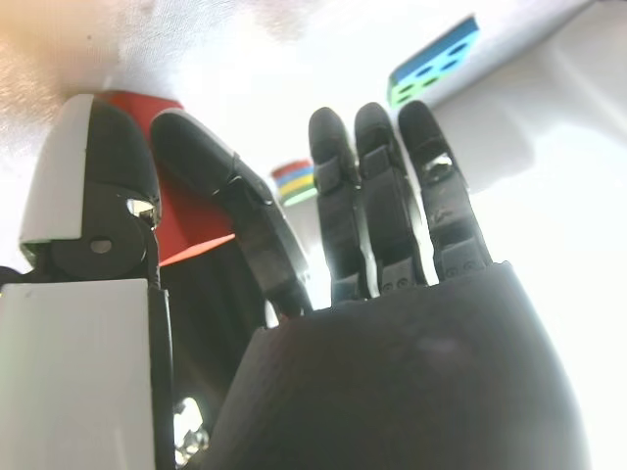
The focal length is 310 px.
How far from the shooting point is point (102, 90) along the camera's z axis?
0.101m
